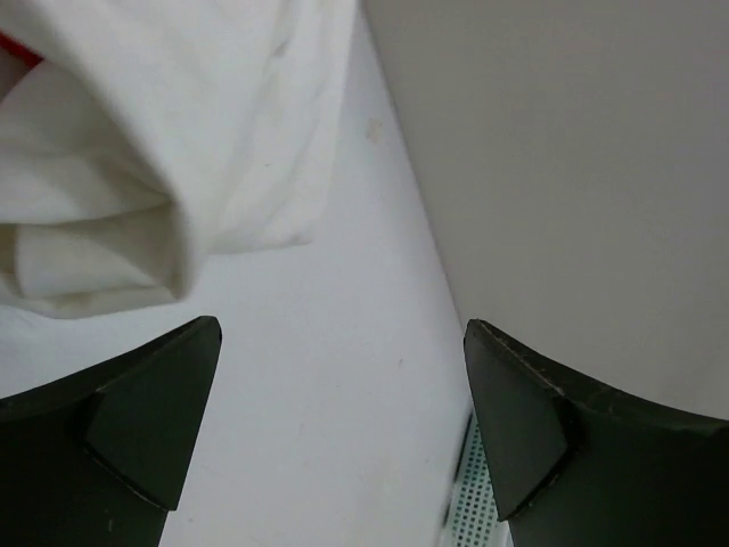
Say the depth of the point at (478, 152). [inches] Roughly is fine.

Approximately 19 in

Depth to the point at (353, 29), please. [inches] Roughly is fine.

Approximately 15 in

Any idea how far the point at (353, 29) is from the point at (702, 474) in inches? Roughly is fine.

Approximately 16 in

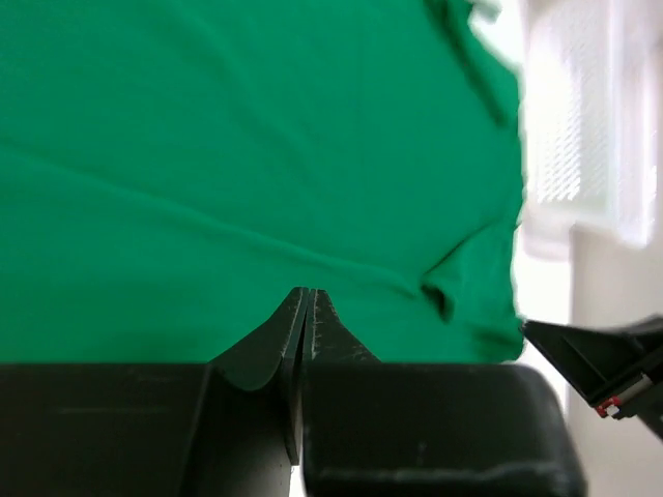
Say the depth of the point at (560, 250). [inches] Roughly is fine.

Approximately 25 in

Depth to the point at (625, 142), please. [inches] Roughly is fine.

Approximately 24 in

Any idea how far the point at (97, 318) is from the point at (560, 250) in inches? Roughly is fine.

Approximately 26 in

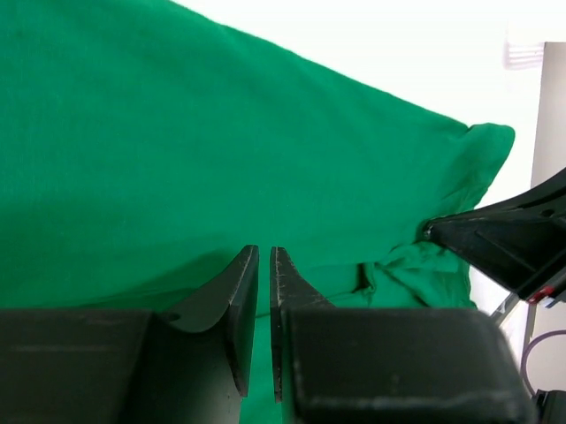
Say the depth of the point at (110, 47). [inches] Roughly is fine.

Approximately 5 in

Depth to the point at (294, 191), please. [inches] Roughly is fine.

Approximately 8 in

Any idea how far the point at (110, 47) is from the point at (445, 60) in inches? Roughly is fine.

Approximately 11 in

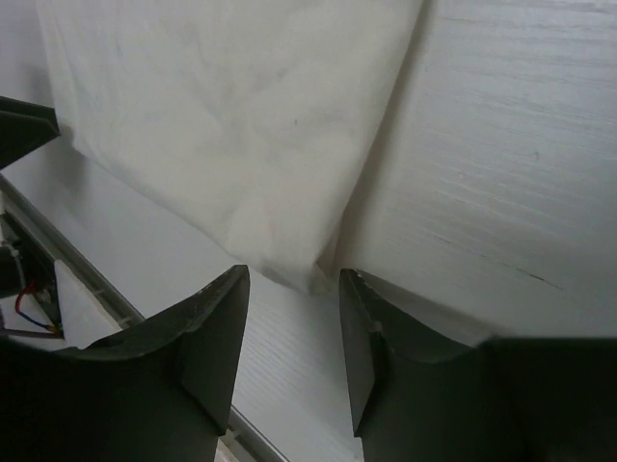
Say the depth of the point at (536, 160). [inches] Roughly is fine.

Approximately 4 in

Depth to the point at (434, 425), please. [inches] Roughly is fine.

Approximately 2 in

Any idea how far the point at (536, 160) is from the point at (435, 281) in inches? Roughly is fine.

Approximately 2 in

